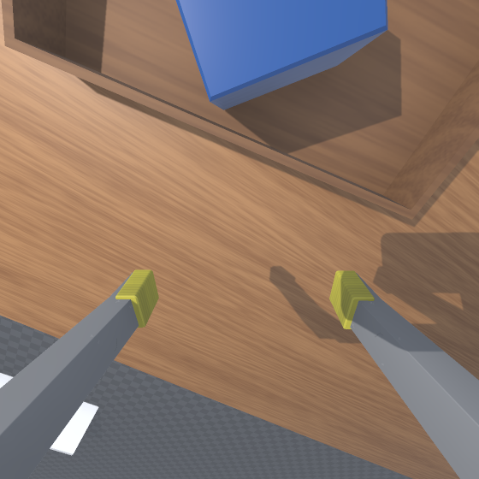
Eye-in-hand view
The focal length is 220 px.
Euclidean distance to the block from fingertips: 10 centimetres
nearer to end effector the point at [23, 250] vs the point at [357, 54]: The point at [357, 54]
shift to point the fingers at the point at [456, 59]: 13 centimetres right, 10 centimetres up
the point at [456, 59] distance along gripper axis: 10 centimetres
